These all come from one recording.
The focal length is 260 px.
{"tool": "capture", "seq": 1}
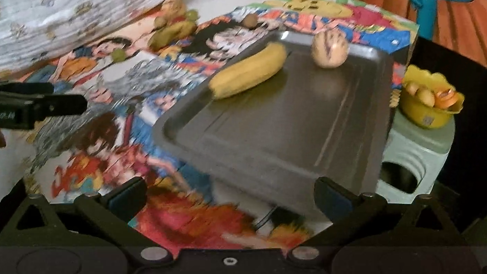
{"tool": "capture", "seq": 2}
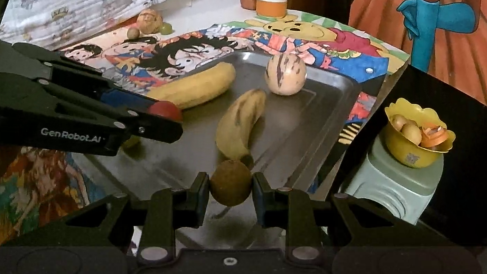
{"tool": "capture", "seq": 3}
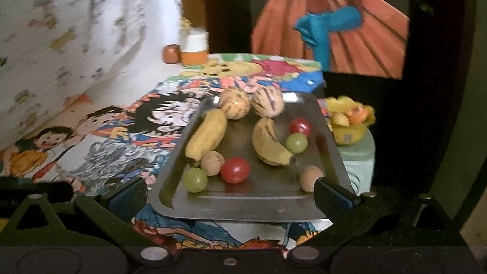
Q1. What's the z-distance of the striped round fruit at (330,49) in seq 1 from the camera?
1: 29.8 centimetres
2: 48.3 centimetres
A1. 1: 29.8 centimetres

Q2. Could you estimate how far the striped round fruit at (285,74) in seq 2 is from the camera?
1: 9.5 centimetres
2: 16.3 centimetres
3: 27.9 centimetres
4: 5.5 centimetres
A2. 3: 27.9 centimetres

